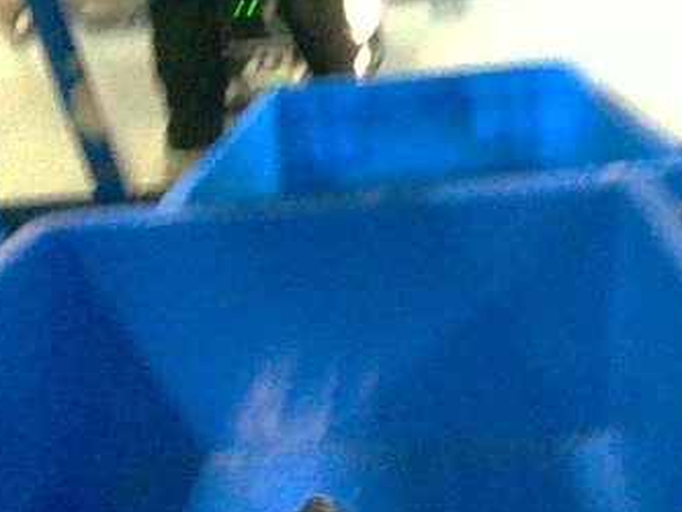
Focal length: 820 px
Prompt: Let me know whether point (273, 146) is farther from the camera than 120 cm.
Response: no

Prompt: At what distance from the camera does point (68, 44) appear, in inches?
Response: ~33.3 in

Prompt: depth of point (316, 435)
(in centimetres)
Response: ~52.3 cm

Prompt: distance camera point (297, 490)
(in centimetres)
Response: ~49.4 cm

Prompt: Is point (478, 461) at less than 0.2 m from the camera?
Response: no

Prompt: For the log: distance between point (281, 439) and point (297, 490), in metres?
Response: ~0.043 m

